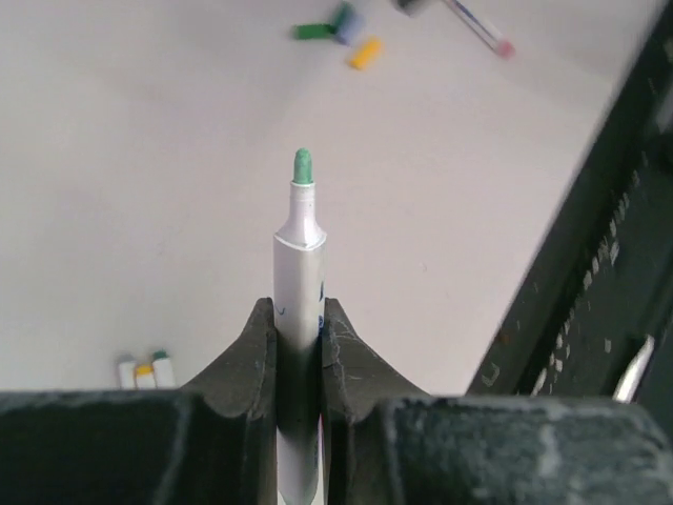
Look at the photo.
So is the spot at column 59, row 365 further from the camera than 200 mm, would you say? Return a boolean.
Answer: True
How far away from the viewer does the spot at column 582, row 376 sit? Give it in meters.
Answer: About 0.333 m from the camera.
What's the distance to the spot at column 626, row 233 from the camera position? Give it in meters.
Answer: That's 0.360 m.
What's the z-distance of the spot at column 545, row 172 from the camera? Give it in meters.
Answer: Estimated at 0.377 m.
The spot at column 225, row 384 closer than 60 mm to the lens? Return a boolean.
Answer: False
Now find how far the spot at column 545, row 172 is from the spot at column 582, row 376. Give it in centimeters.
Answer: It comes to 16.0 cm.
